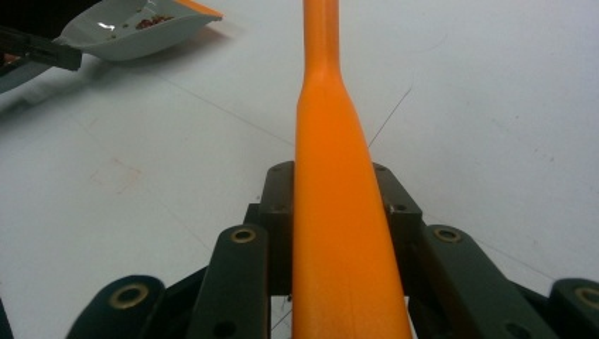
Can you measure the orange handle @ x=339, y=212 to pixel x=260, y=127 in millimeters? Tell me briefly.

approx 180 millimeters

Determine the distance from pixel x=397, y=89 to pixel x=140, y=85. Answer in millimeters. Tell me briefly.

About 264 millimeters apart.

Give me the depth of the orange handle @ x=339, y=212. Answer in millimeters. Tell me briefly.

77 millimeters or so.

